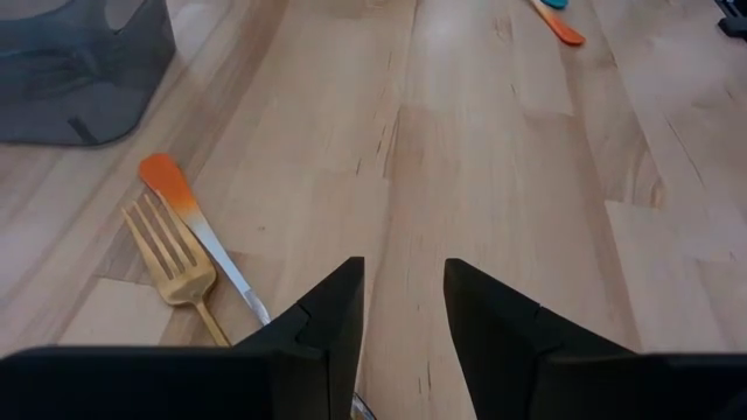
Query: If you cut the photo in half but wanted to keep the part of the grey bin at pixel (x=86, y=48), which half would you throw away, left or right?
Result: right
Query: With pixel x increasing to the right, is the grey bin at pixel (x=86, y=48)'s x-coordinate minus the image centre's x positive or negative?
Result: negative
